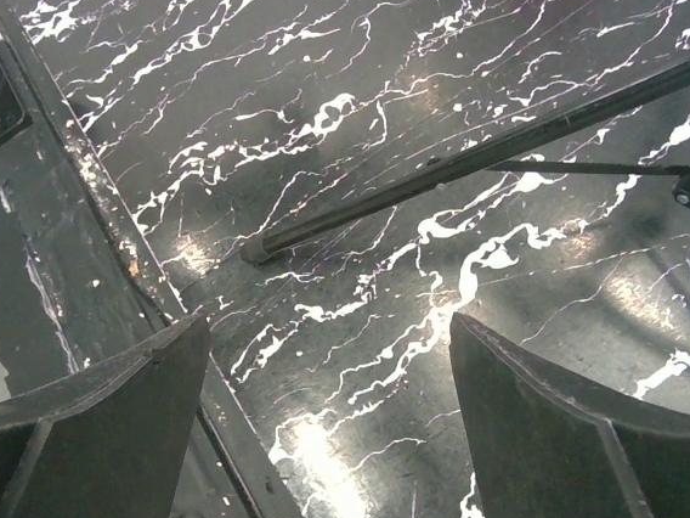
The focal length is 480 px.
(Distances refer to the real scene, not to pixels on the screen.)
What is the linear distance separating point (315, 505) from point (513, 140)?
9.45 inches

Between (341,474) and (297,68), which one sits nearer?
(341,474)

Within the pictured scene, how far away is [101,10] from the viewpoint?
47.1cm

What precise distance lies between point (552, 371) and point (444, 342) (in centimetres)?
21.7

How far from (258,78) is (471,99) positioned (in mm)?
180

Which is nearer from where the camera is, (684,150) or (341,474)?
(341,474)

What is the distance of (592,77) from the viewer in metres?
0.356

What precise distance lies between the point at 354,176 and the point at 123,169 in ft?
0.661

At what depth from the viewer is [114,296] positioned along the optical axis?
0.369 m

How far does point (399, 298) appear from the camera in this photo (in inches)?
12.85

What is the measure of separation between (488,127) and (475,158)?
138 mm

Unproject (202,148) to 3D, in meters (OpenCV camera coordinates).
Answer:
(-0.119, -0.092, 0.395)

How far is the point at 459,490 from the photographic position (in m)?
0.282

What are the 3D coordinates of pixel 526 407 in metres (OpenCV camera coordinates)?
(0.035, 0.028, 0.091)

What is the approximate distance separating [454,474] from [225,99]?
1.112 feet

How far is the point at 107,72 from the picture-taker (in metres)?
0.442

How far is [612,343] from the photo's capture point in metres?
0.295

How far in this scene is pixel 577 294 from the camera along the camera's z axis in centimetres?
30.8

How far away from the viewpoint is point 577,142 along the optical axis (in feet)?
1.119

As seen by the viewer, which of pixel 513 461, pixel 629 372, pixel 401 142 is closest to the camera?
pixel 513 461

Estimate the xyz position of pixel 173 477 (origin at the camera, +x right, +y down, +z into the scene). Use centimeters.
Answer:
(-4.2, 5.4, 11.5)

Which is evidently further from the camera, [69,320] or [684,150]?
[69,320]

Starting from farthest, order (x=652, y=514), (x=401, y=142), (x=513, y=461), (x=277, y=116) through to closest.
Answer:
(x=277, y=116), (x=401, y=142), (x=513, y=461), (x=652, y=514)
